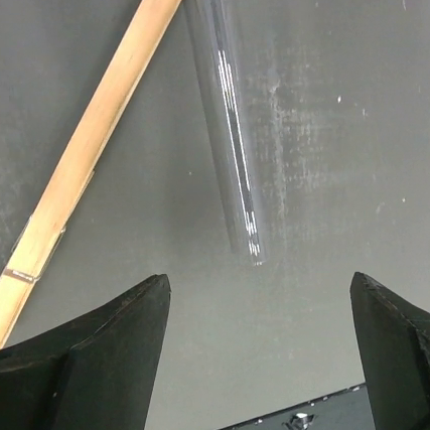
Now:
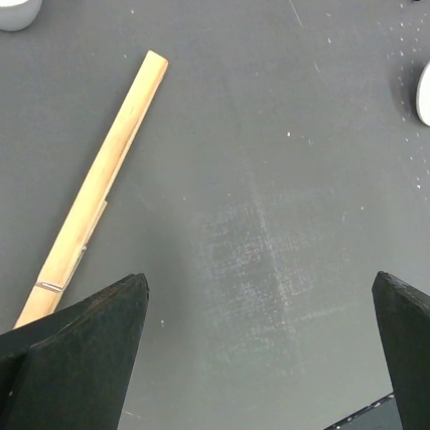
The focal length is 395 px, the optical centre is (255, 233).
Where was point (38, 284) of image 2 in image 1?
[8, 272]
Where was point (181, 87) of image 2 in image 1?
[206, 17]
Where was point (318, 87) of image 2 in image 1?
[397, 33]
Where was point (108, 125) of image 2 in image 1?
[99, 67]
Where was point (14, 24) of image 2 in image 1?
out of view
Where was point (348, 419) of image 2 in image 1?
[324, 398]
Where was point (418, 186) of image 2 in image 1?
out of view
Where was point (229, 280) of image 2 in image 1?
[229, 267]
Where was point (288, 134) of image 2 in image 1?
[338, 99]
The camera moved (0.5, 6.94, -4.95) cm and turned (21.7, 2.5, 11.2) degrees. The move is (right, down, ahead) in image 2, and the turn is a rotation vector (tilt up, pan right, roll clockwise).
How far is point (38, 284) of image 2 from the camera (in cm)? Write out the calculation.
Match in image 1: (8, 272)
Lens distortion: small
With the camera's turn undone = (8, 272) rotated by (-21.7, -2.5, -11.2) degrees = (-26, 502)
Disparity in y = 502 − 284 = 218 px
Pixels from centre = 502 − 233 = 269 px
Depth = (focal length × move down − pixels from centre × move ahead) / disparity = (395 × 6.94 − 269 × (-4.95)) / 218 = (2741.3 − (-1331.55)) / 218 = 4072.85 / 218 = 18.7 cm
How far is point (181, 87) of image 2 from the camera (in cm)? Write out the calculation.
Match in image 1: (206, 17)
Lens distortion: small
With the camera's turn undone = (206, 17) rotated by (-21.7, -2.5, -11.2) degrees = (172, 196)
Disparity in y = 196 − 87 = 109 px
Pixels from centre = 196 − 233 = -37 px
Depth = (focal length × move down − pixels from centre × move ahead) / disparity = (395 × 6.94 − (-37) × (-4.95)) / 109 = (2741.3 − 183.15) / 109 = 2558.15 / 109 = 23.5 cm
